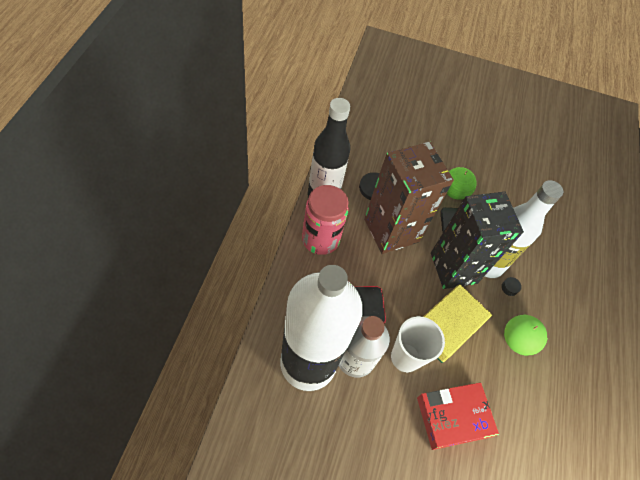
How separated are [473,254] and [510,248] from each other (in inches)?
3.24

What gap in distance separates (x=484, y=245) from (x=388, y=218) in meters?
0.16

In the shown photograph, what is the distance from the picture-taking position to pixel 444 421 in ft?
2.43

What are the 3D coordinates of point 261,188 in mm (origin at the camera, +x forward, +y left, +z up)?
(1946, 224, 197)

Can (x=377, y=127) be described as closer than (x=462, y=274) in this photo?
No

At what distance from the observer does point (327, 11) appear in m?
2.50

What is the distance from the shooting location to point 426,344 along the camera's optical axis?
2.569 feet

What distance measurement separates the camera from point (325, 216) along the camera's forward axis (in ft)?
2.56

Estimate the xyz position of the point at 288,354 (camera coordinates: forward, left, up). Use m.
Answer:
(0.673, 0.042, -0.152)

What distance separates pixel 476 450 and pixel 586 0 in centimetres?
285.7

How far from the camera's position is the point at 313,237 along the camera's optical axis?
2.752ft

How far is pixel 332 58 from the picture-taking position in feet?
7.68

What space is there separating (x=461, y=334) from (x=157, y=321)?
0.89 metres

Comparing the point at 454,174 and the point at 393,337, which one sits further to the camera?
the point at 454,174

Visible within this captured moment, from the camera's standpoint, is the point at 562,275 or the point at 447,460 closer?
the point at 447,460

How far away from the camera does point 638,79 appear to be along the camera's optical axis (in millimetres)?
2487

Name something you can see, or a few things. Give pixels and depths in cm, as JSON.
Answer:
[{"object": "bottle", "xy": [365, 347], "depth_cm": 69.3}, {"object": "cup", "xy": [417, 343], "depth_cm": 80.3}]

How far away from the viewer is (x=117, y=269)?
1.04 m
